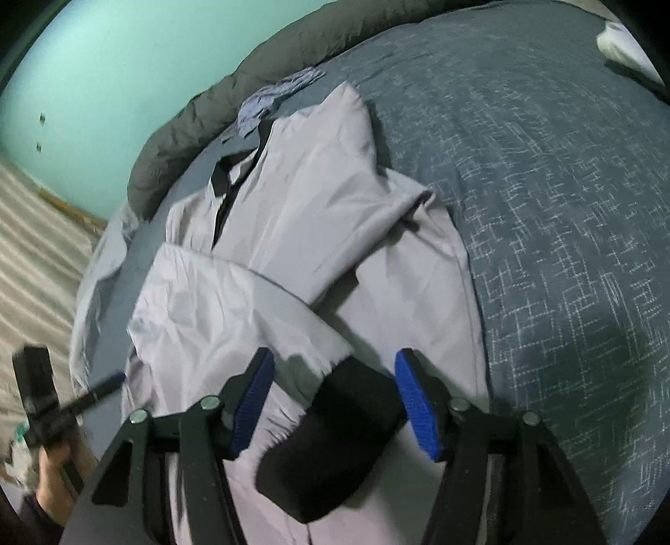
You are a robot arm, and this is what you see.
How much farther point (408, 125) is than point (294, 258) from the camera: 2.9 cm.
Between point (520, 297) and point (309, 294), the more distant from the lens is point (309, 294).
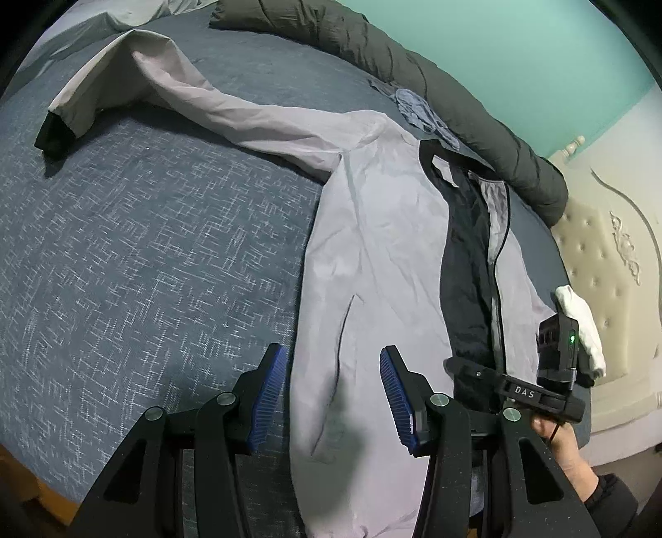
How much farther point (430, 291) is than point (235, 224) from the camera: 9.2 cm.
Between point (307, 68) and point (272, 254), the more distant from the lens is point (307, 68).
